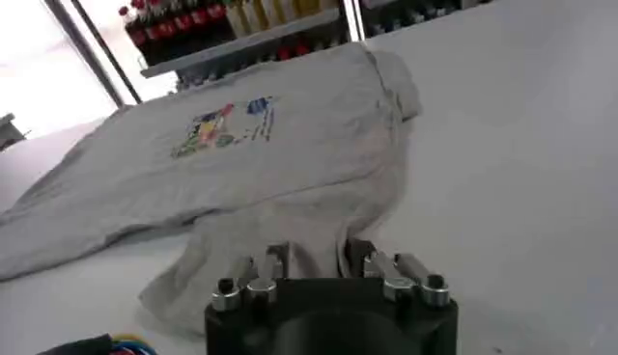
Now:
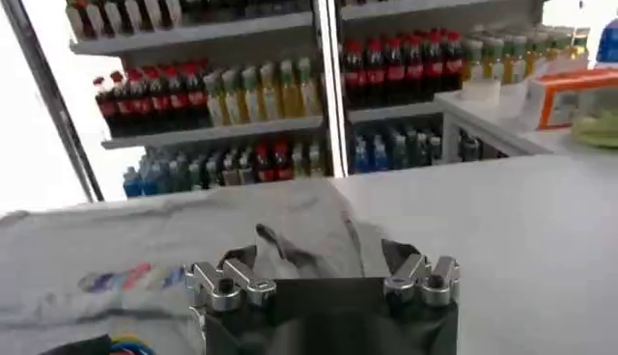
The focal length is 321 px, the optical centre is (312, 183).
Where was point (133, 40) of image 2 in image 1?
out of view
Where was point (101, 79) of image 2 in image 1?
[126, 9]
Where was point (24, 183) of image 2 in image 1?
[82, 128]
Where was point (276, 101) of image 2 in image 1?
[291, 0]
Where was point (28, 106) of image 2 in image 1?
[64, 54]
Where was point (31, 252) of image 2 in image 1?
[135, 130]
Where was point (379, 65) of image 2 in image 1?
out of view
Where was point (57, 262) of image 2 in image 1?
[157, 131]
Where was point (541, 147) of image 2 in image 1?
out of view
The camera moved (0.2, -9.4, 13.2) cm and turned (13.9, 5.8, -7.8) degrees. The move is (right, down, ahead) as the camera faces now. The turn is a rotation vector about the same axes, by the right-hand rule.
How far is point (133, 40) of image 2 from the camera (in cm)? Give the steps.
Same point in image 1: out of view, so can't triangulate
Estimated depth ~ 114.7 cm
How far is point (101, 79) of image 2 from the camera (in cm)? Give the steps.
Same point in image 1: (126, 9)
Lens distortion: small
Without the rotation = (126, 9) rotated by (-13.9, -5.8, 7.8) degrees = (122, 69)
Parallax in x = 122 - 101 = 21 px
Pixels from centre = 122 - 312 = -190 px
Depth = (focal length * move right - pixels from centre * move ahead) / parallax = (321 * 0.2 - (-190) * 13.2) / 21 = (64.2 - (-2508)) / 21 = 2572.2 / 21 = 122.5 cm
